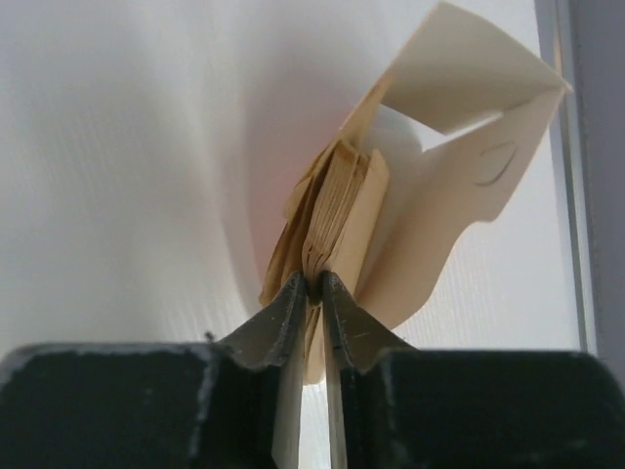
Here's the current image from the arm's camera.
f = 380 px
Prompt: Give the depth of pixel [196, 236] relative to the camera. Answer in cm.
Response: 22.1 cm

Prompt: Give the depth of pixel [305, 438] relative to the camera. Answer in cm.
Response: 25.3 cm

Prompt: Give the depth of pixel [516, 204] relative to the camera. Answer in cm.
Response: 27.7 cm

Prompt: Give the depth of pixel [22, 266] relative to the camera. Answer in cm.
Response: 19.9 cm

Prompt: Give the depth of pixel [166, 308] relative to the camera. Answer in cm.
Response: 22.1 cm

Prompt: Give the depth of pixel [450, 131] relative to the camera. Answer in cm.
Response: 23.0 cm

